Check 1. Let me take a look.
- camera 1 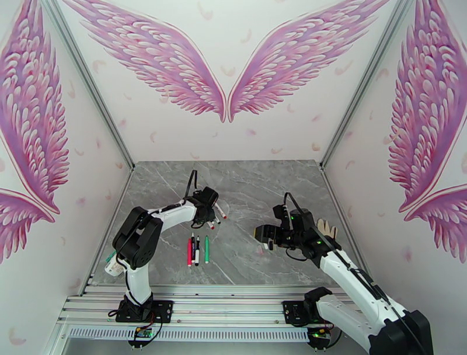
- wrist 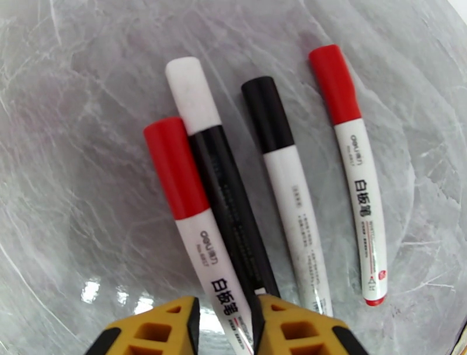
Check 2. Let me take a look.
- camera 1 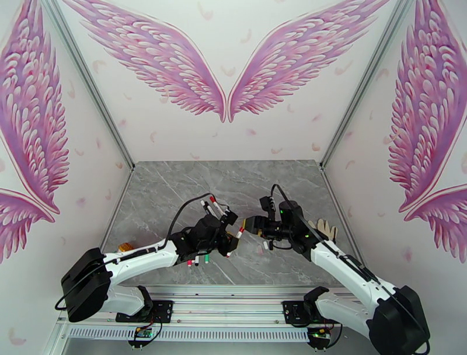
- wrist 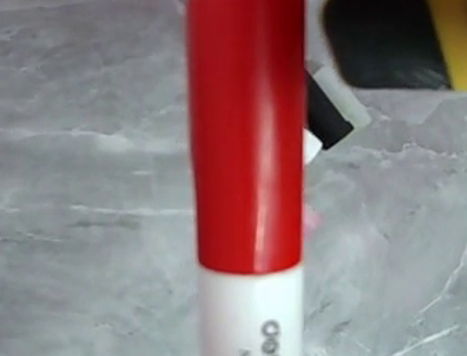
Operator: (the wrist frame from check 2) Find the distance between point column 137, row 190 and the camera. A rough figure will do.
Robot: I'd say 24cm.
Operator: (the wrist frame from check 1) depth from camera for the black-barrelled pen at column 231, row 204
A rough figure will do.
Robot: That's 9cm.
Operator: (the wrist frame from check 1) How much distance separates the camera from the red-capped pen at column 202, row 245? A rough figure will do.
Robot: I'd estimate 9cm.
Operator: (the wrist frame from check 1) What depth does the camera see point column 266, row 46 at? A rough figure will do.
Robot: Somewhere near 11cm.
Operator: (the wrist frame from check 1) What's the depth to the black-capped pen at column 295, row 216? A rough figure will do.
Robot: It's 10cm away.
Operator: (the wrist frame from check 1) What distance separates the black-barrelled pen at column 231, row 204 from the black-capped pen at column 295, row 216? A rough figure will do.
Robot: My estimate is 3cm.
